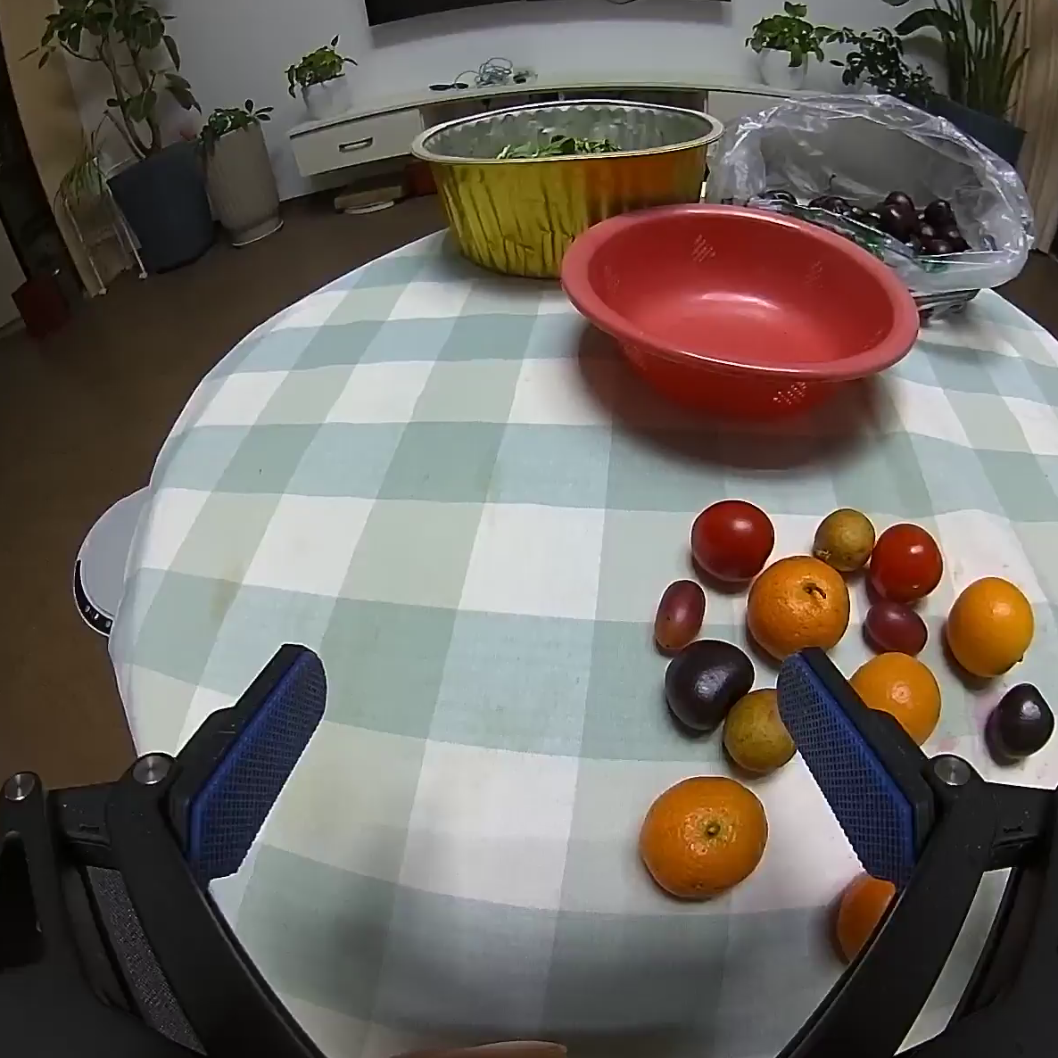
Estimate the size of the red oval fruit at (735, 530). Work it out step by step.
Physical span ≈ 3.1 cm
Edges: (712, 576), (749, 503)
Apparent span = √((749 - 712)² + (576 - 503)²) = 82 px
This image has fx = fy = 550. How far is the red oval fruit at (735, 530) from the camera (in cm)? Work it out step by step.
Depth = focal length × physical span / apparent span = 550 × 3.1 / 82 = 20.8 cm
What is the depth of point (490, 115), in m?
0.431
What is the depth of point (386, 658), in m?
0.200
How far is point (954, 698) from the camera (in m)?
0.162
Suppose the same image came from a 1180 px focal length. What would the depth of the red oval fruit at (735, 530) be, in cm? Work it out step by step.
Depth = focal length × physical span / apparent span = 1180 × 3.1 / 82 = 44.6 cm
